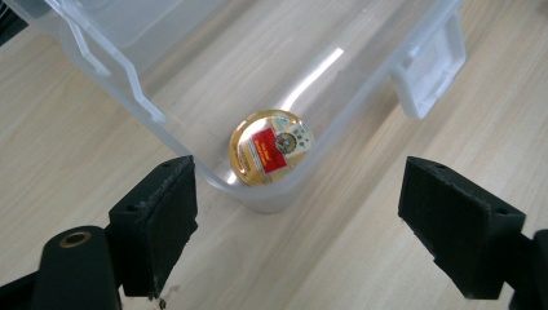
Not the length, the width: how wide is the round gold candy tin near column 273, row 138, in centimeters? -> Around 6.7 cm, I'd say.
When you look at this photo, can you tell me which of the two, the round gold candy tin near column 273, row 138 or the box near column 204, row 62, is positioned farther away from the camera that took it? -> The box is deeper.
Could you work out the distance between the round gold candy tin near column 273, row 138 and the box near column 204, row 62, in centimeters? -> ~12.4 cm
